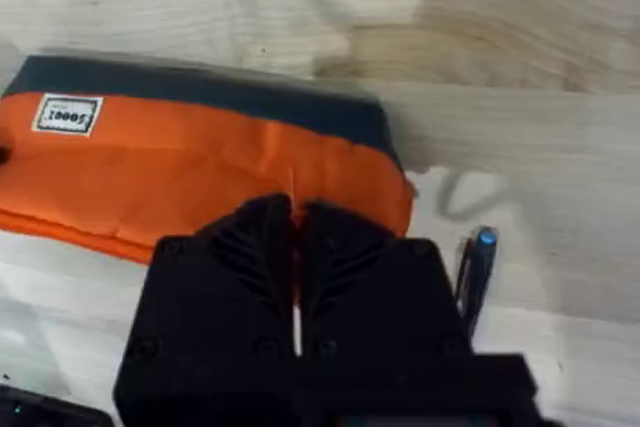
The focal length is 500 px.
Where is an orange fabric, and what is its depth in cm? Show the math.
Position in the image: (127, 186)
Edge pixels: (3, 164), (410, 209)
Apparent size = √((410 - 3)² + (209 - 164)²) = 409 px
True size ≈ 19.9 cm
Depth = focal length · true size / apparent size = 500 · 19.9 / 409 = 24.3 cm
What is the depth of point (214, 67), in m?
0.263
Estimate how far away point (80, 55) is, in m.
0.283
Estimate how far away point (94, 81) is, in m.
0.261
